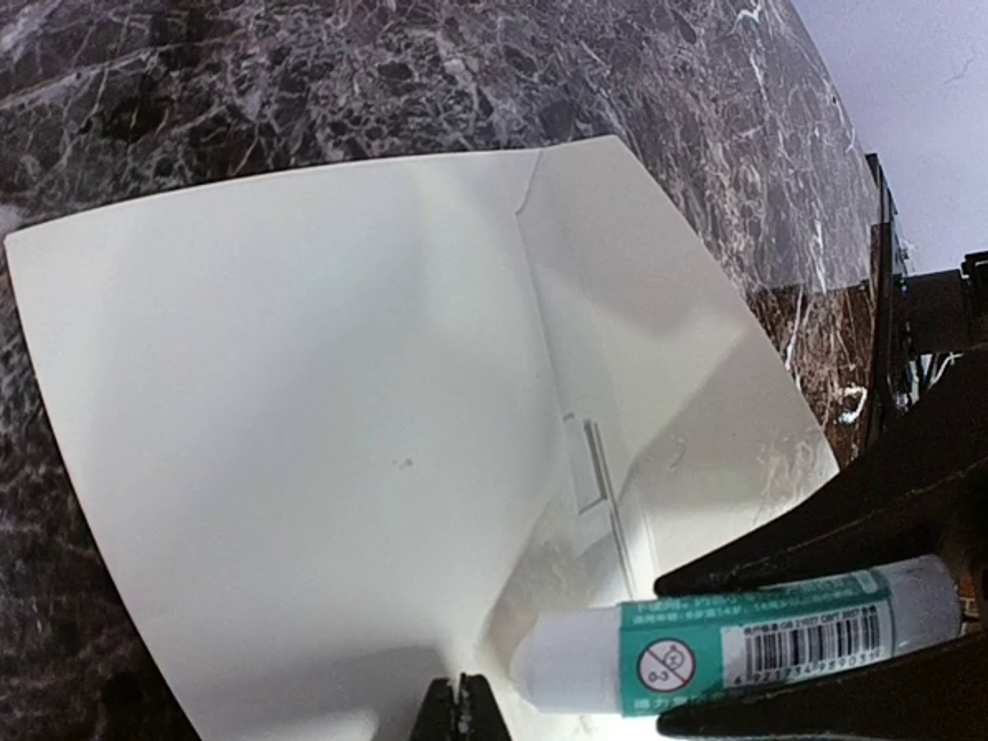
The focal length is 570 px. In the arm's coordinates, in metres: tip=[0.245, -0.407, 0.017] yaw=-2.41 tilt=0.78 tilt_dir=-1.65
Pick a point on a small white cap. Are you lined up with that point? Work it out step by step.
Small white cap: at (564, 664)
Spot straight below the gripper: (444, 689)
Gap right in the image ≈ 0.015 m
Gap up in the image ≈ 0.006 m
Image right, in the arm's axes = (cos(yaw), sin(yaw)) = (cos(-2.41), sin(-2.41)) = (-0.744, -0.668)
Image up, in the arm's axes = (-sin(yaw), cos(yaw)) = (0.668, -0.744)
Move = gap right × image right + gap up × image up = 0.015 × (-0.744, -0.668) + 0.006 × (0.668, -0.744) = (-0.007, -0.014) m
Goal = tip + move = (0.245, -0.407) + (-0.007, -0.014) = (0.238, -0.421) m
Length of the move = √((-0.007)² + (-0.014)²) = 0.016 m
Lined up (within 0.02 m)? 0.016 < 0.02, so yes
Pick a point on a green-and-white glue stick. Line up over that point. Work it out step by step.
Green-and-white glue stick: at (630, 659)
Spot straight below the gripper: (444, 689)
Gap right in the image ≈ 0.021 m
Gap up in the image ≈ 0.008 m
Image right, in the arm's axes = (cos(yaw), sin(yaw)) = (cos(-2.41), sin(-2.41)) = (-0.744, -0.668)
Image up, in the arm's axes = (-sin(yaw), cos(yaw)) = (0.668, -0.744)
Move = gap right × image right + gap up × image up = 0.021 × (-0.744, -0.668) + 0.008 × (0.668, -0.744) = (-0.010, -0.020) m
Goal = tip + move = (0.245, -0.407) + (-0.010, -0.020) = (0.235, -0.427) m
Length of the move = √((-0.010)² + (-0.020)²) = 0.022 m
Lined up to begin with (within 0.02 m)? 0.022 ≥ 0.02, so no
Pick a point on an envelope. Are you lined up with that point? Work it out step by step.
Envelope: at (385, 411)
Spot straight below the gripper: (444, 689)
Gap right in the image ≈ -0.011 m
Gap up in the image ≈ 0.052 m
Image right, in the arm's axes = (cos(yaw), sin(yaw)) = (cos(-2.41), sin(-2.41)) = (-0.744, -0.668)
Image up, in the arm's axes = (-sin(yaw), cos(yaw)) = (0.668, -0.744)
Move = gap right × image right + gap up × image up = -0.011 × (-0.744, -0.668) + 0.052 × (0.668, -0.744) = (0.043, -0.031) m
Goal = tip + move = (0.245, -0.407) + (0.043, -0.031) = (0.288, -0.438) m
Length of the move = √(0.043² + (-0.031)²) = 0.053 m
Lined up (within 0.02 m)? 0.053 ≥ 0.02, so no
